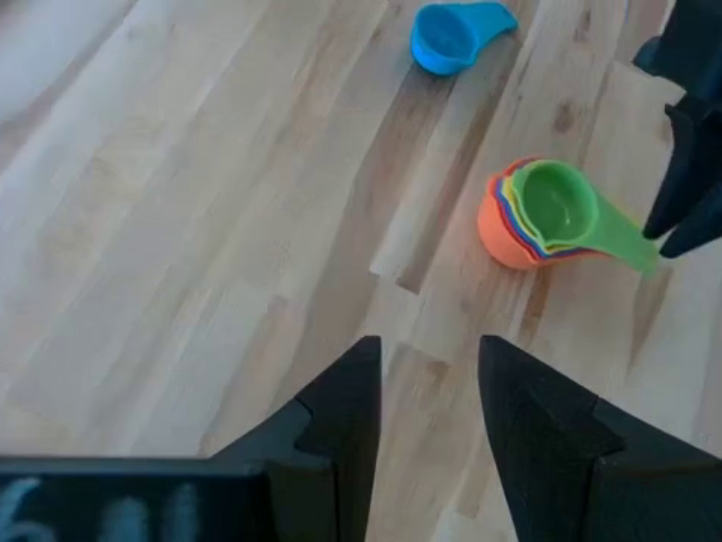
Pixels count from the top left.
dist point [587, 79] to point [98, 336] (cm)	48.8
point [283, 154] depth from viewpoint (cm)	40.0
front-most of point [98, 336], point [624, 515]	point [624, 515]
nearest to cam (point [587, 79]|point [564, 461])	point [564, 461]
